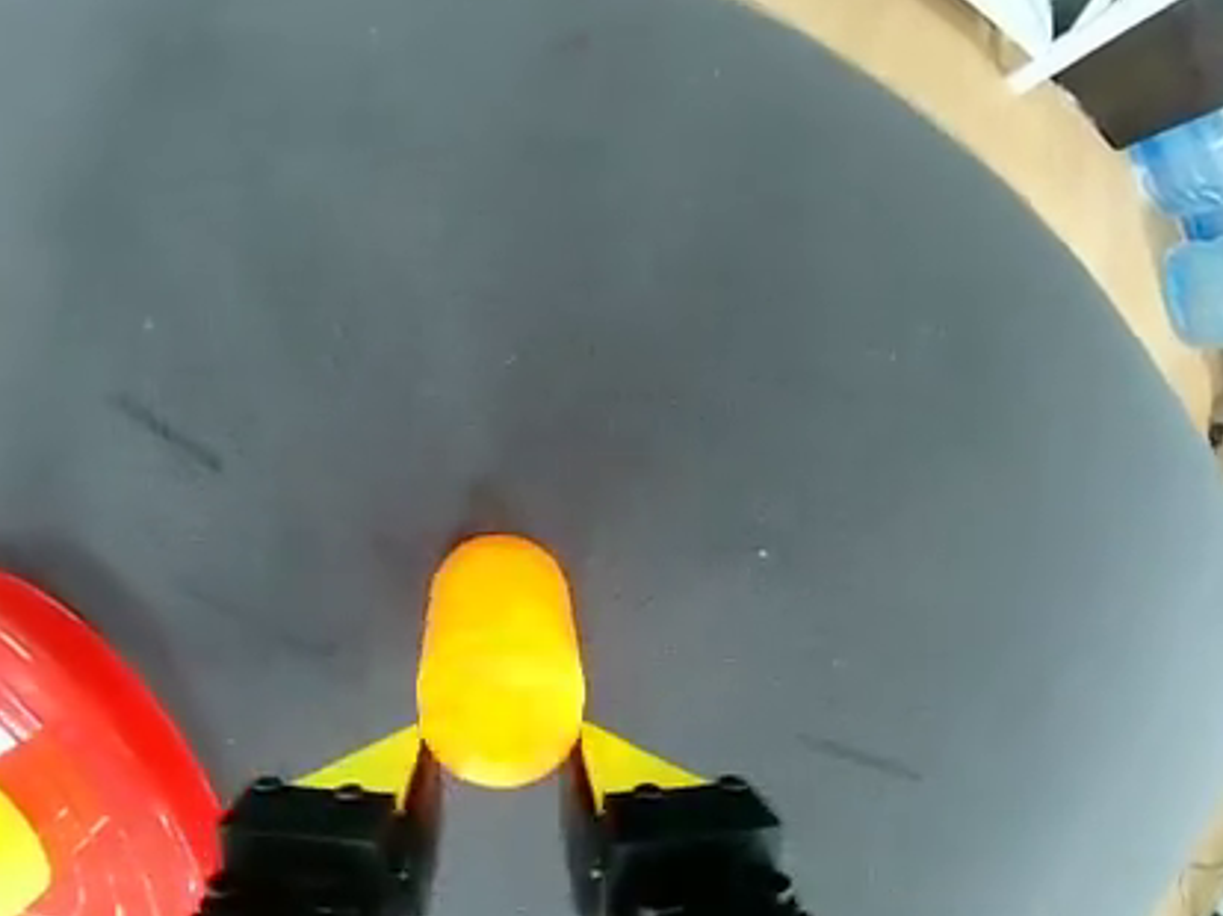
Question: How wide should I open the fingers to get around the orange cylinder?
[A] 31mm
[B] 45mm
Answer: A

